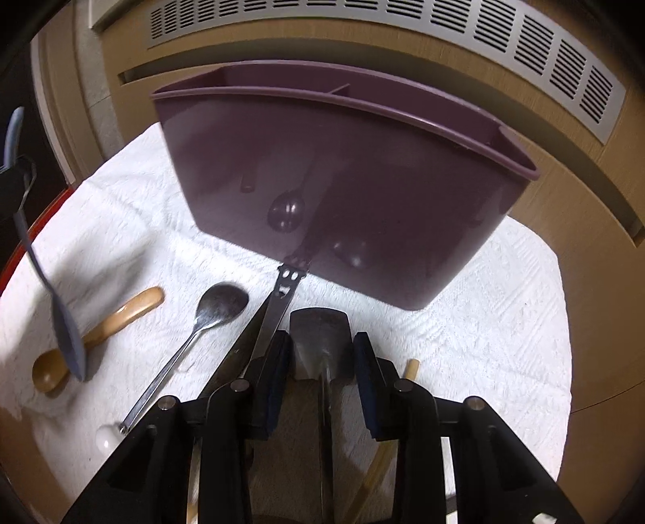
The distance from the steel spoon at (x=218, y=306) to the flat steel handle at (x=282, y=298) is 3.8 cm.
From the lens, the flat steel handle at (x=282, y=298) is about 14.2 cm away.
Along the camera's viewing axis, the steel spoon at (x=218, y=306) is 13.5 cm out.
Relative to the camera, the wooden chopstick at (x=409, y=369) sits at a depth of 12.1 cm.
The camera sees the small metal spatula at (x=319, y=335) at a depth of 11.8 cm.
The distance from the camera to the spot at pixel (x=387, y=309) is 14.4 cm.
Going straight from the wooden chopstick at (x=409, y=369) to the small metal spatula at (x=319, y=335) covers 5.4 cm.
